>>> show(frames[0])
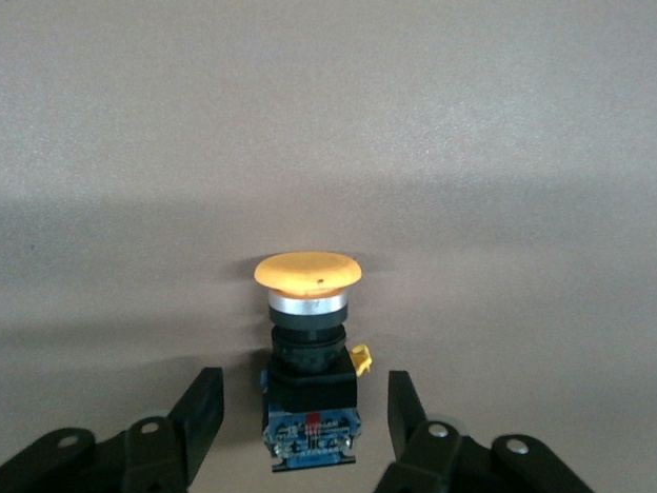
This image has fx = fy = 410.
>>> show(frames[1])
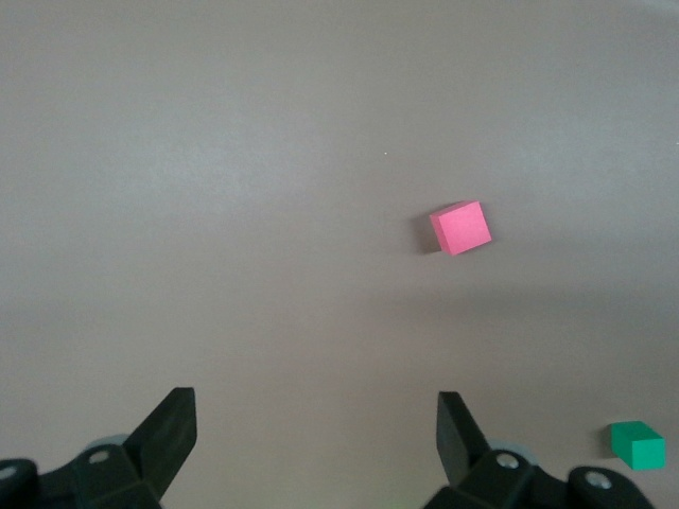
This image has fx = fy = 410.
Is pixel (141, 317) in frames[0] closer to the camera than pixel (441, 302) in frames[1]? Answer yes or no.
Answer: Yes.
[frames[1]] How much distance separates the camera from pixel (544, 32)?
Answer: Around 586 mm.
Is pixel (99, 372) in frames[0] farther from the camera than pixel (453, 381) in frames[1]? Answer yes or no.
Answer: No.
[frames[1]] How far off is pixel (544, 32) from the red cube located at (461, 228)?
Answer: Around 312 mm.
